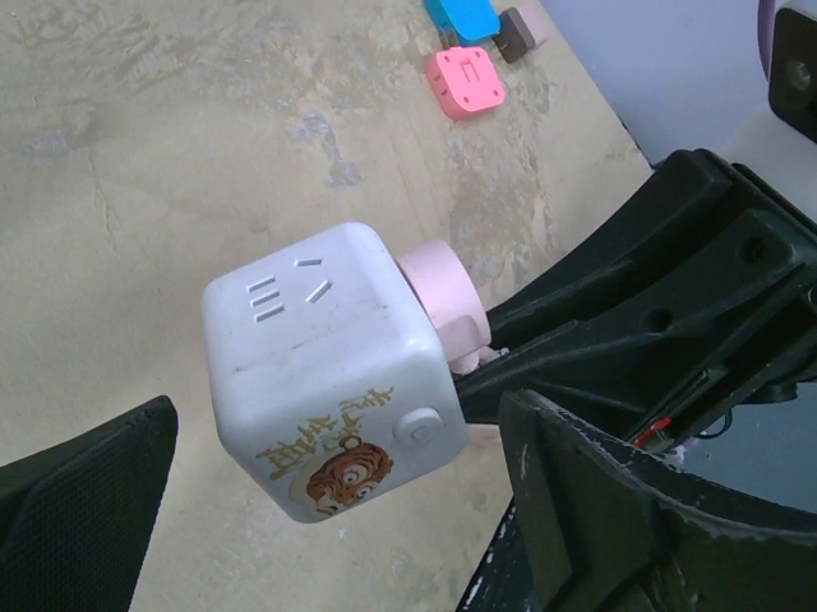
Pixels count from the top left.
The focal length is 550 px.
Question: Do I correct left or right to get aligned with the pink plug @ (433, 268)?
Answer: right

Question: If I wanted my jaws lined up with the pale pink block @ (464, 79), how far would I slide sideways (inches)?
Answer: right by 3.2 inches

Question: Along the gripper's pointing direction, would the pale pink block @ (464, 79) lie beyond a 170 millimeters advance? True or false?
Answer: true

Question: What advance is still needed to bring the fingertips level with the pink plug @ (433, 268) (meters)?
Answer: 0.035 meters

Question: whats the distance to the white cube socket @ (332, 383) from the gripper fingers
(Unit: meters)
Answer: 0.023 meters

